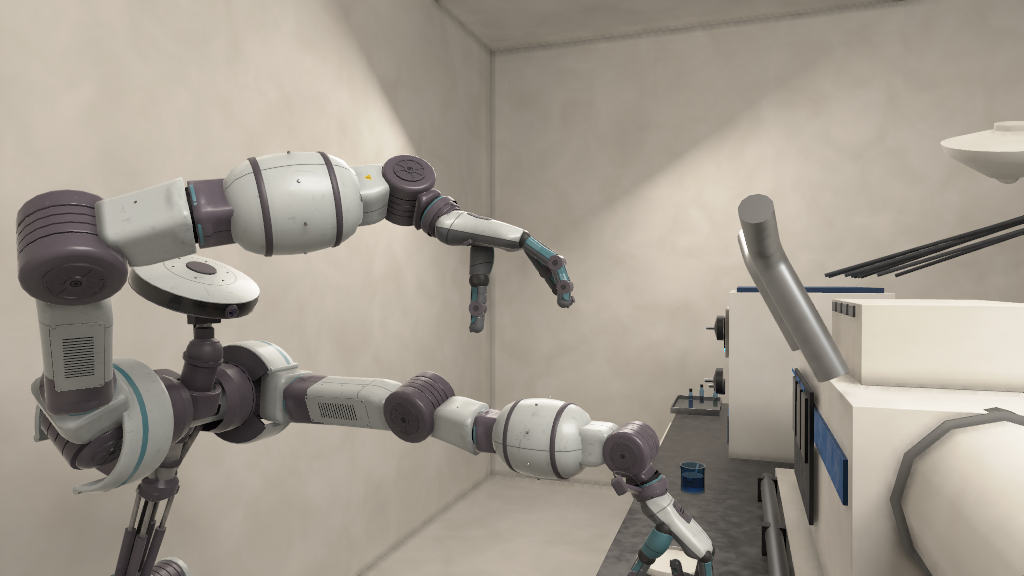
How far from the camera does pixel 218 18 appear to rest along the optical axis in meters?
2.576

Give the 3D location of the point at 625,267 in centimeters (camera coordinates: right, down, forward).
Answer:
(86.5, -15.6, 501.1)

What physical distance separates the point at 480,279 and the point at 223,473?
82.71 inches

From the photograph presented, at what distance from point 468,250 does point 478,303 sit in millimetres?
3985

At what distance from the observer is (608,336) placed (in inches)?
199.14

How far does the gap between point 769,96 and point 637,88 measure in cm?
94.2

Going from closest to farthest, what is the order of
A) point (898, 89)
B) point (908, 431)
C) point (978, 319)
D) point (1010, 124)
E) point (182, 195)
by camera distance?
point (182, 195)
point (908, 431)
point (978, 319)
point (1010, 124)
point (898, 89)

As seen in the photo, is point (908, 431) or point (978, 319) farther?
point (978, 319)

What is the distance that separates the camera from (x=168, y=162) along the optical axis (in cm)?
235.3

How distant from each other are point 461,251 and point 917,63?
3.327m

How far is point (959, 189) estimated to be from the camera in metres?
4.290

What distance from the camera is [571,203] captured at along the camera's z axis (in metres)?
5.145

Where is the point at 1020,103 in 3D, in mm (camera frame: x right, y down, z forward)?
(3231, -1172, 4177)

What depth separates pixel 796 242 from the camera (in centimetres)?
461.5

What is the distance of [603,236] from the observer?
5.064 m

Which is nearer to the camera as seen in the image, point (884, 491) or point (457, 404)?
point (884, 491)

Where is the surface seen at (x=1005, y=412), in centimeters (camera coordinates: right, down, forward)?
(75.9, 19.1, 101.1)

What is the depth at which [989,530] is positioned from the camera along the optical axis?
742 mm

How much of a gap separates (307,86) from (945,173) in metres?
4.003

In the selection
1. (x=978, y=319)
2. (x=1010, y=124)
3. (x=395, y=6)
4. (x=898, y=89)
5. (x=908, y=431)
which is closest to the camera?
(x=908, y=431)

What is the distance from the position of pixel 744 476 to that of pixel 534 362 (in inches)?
113.97

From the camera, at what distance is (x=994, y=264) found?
4230 mm

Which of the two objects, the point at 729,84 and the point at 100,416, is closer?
the point at 100,416
